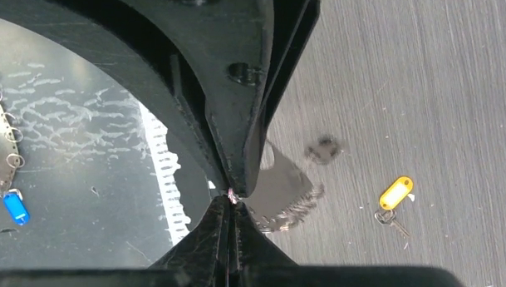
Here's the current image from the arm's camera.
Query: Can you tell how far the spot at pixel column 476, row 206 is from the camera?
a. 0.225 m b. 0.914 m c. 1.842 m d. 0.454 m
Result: d.
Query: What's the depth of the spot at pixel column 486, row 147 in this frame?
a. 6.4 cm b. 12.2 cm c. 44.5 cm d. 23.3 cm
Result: c.
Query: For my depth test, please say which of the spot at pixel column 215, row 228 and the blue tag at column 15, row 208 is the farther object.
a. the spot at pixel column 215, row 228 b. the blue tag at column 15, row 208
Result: b.
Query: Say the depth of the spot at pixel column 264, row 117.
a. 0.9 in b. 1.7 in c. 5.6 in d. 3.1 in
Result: c.
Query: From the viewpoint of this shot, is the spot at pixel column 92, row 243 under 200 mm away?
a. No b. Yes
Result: a.
